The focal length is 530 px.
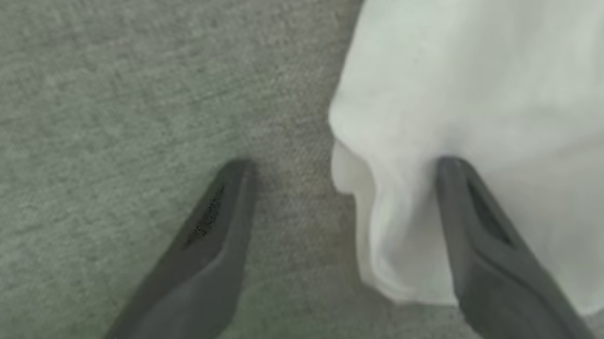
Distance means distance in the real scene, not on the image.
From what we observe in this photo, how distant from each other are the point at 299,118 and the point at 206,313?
33 millimetres

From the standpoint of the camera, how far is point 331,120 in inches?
3.34

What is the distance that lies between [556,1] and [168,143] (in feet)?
0.22

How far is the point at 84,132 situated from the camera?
0.09 meters

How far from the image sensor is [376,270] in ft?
0.30

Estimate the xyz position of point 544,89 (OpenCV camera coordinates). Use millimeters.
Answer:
(41, -14, 86)

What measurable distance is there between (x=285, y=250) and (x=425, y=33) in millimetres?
43

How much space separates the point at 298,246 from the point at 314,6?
40mm

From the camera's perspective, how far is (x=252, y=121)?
3.33 inches

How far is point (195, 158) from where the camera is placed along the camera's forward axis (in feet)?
0.28

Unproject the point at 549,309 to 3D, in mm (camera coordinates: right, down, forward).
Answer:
(32, 18, 68)

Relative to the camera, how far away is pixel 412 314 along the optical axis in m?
0.10

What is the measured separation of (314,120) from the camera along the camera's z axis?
85 millimetres

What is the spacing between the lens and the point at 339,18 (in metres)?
0.08

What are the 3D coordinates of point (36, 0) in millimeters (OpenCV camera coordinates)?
(-40, -26, 80)

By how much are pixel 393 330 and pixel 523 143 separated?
4.1 centimetres

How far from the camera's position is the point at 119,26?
8.1 centimetres
